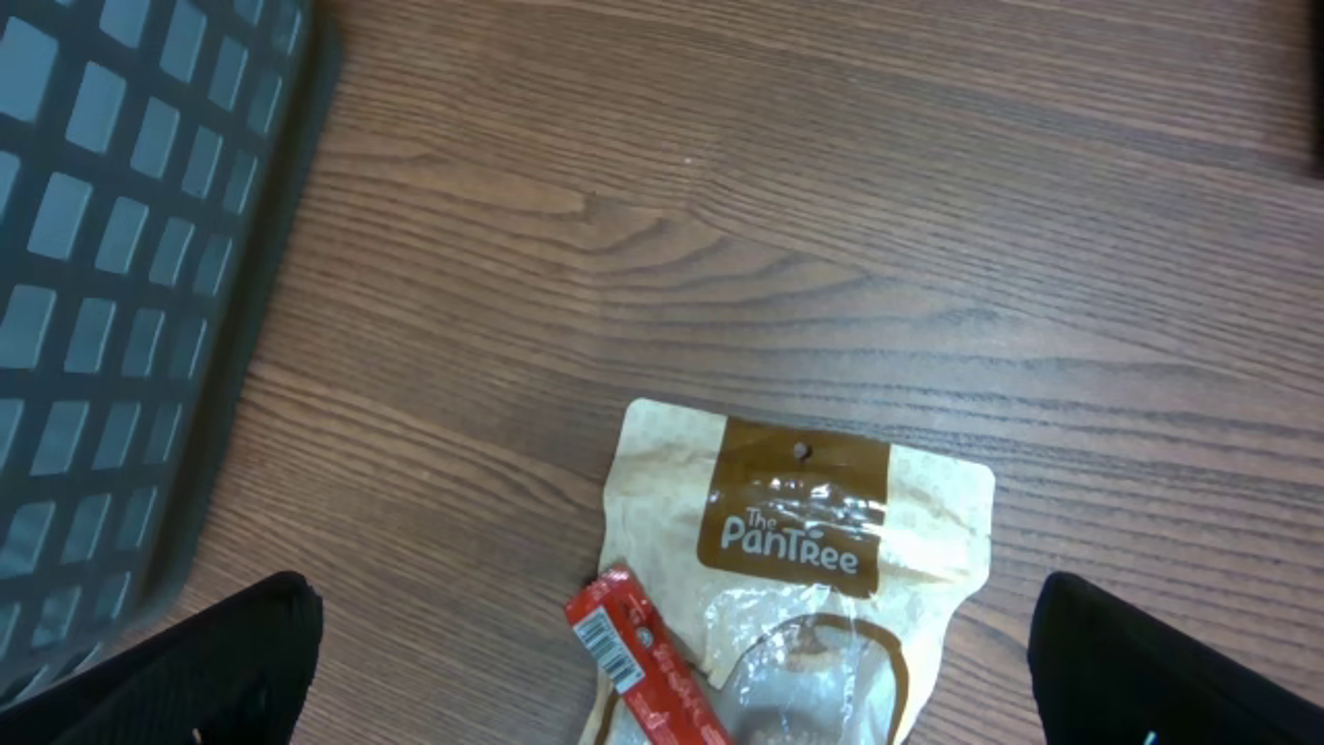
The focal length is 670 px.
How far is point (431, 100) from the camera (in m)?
0.33
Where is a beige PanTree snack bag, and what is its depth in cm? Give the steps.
Pixel: (797, 537)
Endpoints: (602, 556), (950, 616)
Span in the image = √((950 - 602)² + (616 - 556)²) = 353 px
True span ≈ 14.6 cm
Depth = focal length × true span / span in the image = 670 × 14.6 / 353 = 27.7 cm
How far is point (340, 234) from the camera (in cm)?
33.1
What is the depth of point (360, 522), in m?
0.32
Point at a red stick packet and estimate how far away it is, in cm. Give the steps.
Pixel: (613, 617)
Endpoints: (617, 691), (678, 652)
Span in the image = √((678 - 617)² + (691 - 652)²) = 72 px
True span ≈ 2.9 cm
Depth = focal length × true span / span in the image = 670 × 2.9 / 72 = 27.0 cm
